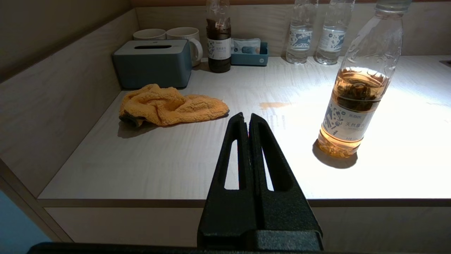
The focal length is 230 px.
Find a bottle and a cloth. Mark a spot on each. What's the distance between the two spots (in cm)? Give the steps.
Bottle: at (371, 56), depth ≈ 27.9 cm
Cloth: at (154, 104), depth ≈ 43.8 cm
Difference in the image plane ≈ 31.8 cm
Depth difference = 43.8 - 27.9 = 15.9 cm
Distance = √(difference in the image plane² + depth difference²) = √(31.8² + 15.9²) = 35.6 cm
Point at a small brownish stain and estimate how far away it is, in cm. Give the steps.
Location: (265, 105)
Edge pixels: (259, 106), (289, 105)
Size in the image = √((289 - 259)² + (106 - 105)²) = 30 px
Actual size ≈ 6.5 cm
Distance from the camera = focal length · actual size / size in the image = 230 · 6.5 / 30 = 49.8 cm
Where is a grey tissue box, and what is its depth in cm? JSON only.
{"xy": [152, 62], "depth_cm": 52.2}
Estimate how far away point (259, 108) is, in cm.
49.5
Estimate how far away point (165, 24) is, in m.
0.675
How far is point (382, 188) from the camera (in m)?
0.327
